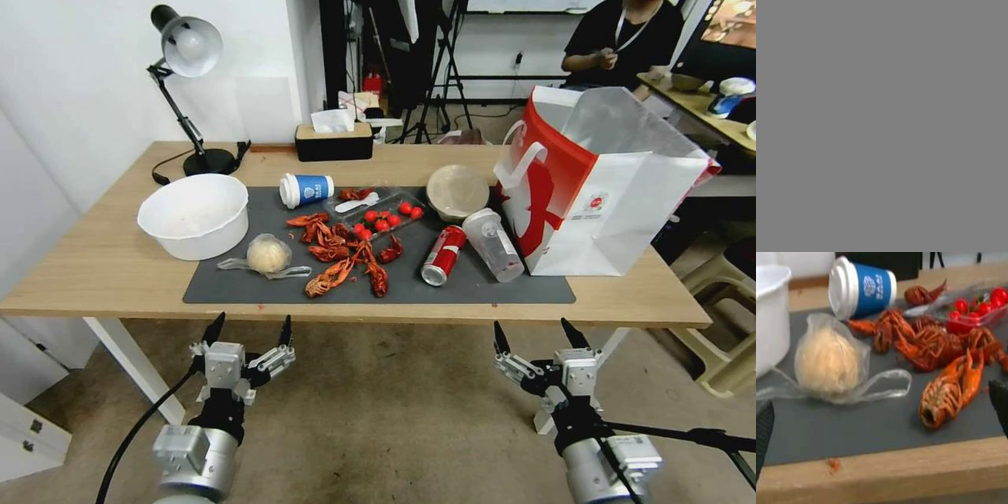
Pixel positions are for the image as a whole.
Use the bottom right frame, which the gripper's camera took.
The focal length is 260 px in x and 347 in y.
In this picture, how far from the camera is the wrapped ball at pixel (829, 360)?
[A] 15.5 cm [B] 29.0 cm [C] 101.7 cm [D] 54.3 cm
[B] 29.0 cm
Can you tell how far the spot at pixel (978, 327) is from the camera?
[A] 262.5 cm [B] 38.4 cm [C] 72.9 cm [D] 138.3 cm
[B] 38.4 cm
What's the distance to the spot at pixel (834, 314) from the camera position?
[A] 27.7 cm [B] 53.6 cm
[B] 53.6 cm
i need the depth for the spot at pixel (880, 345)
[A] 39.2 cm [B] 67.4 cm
[A] 39.2 cm
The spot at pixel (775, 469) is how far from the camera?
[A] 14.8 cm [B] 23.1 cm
[B] 23.1 cm
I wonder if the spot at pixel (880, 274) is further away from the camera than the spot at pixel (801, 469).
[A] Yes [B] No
[A] Yes
